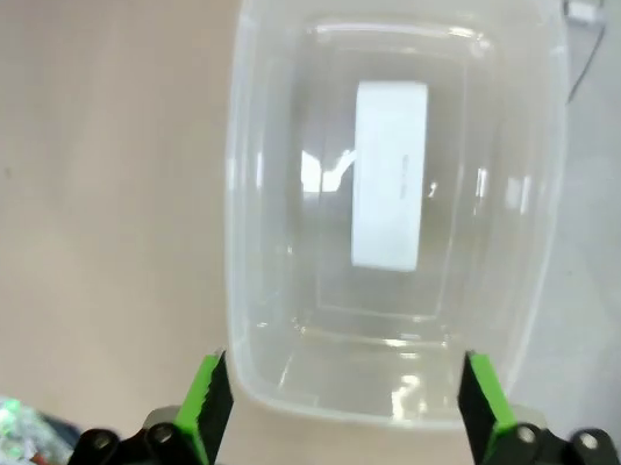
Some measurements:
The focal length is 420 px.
* **distant one of the clock at column 391, row 176, point column 164, row 392:** point column 164, row 392
* **the tub at column 255, row 245 depth value:** 12.0 inches
* **camera range gap point column 276, row 161 over point column 550, row 128:** 3.4 inches
* **farther object (point column 26, row 306 | point column 261, row 31):** point column 26, row 306
